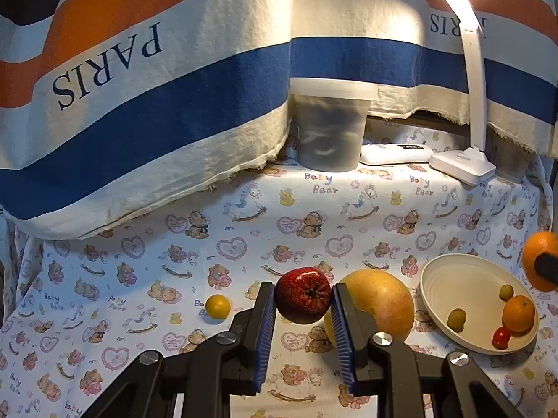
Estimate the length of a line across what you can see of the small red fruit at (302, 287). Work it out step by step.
True span ≈ 2.6 cm
Edges: (302, 267), (302, 323)
Span in the image = 323 - 267 = 56 px
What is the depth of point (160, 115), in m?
0.193
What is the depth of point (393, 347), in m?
0.070
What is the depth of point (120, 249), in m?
0.273
